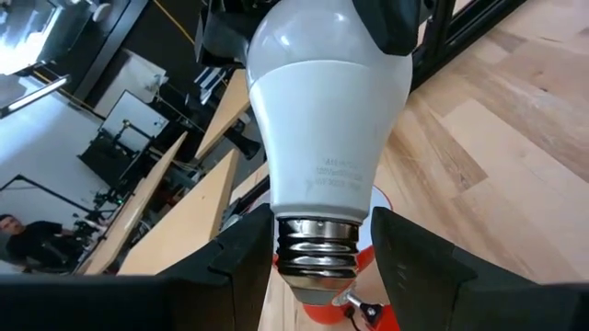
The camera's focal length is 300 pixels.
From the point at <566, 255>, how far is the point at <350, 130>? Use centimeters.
The distance is about 21.9 centimeters.

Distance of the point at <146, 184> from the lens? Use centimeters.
It's about 362.1 centimeters away.

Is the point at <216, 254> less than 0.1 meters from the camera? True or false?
True

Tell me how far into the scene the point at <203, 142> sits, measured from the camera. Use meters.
Around 2.128 meters.

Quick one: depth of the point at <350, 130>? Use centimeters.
It's about 9.2 centimeters away.

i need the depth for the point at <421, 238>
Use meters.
Depth: 0.078 meters.

